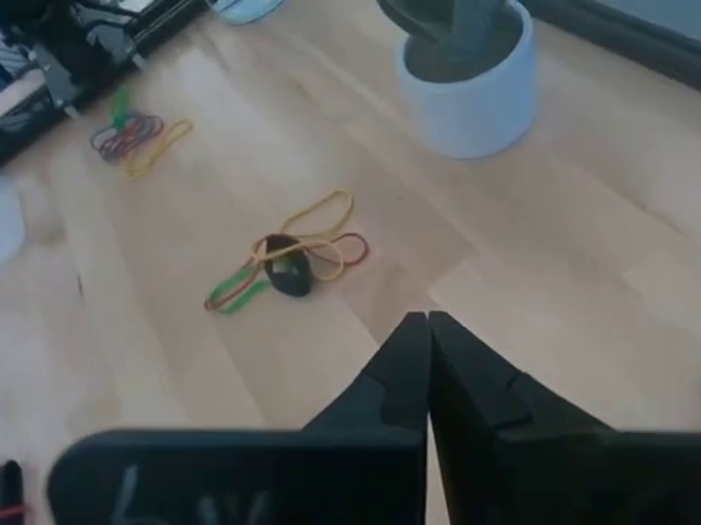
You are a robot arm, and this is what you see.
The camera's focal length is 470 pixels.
Q1. The spot at pixel (397, 41) is how far from the spot at pixel (646, 143)?
a. 40.9cm b. 25.8cm c. 65.0cm
A1. b. 25.8cm

Q2. Work out how much farther the spot at pixel (397, 41) lies from the camera than the spot at pixel (487, 410) does.
a. 67.1cm b. 40.3cm
A2. b. 40.3cm

Q3. I'm wondering how far the spot at pixel (101, 130) is from the spot at pixel (593, 320).
a. 58.0cm b. 30.7cm c. 109.6cm
A3. a. 58.0cm

Q4. quick check: the spot at pixel (202, 28) or the spot at pixel (593, 320) closer to cam?
a. the spot at pixel (593, 320) b. the spot at pixel (202, 28)
A4. a. the spot at pixel (593, 320)

Q5. How far away from the viewer does the spot at pixel (278, 114) sit?
a. 116.6cm b. 74.9cm c. 48.1cm d. 181.7cm
A5. c. 48.1cm

Q6. Give me the range from the camera to the spot at pixel (646, 143).
a. 31.6cm b. 21.5cm
A6. a. 31.6cm

Q7. Could you work out the distance between the spot at pixel (202, 28) and the spot at pixel (487, 410)?
a. 41.8cm b. 25.7cm c. 68.2cm d. 15.7cm
A7. c. 68.2cm

Q8. What's the range from the camera to the spot at pixel (101, 130)?
a. 33.6cm b. 19.2cm c. 11.0cm d. 58.8cm
A8. d. 58.8cm

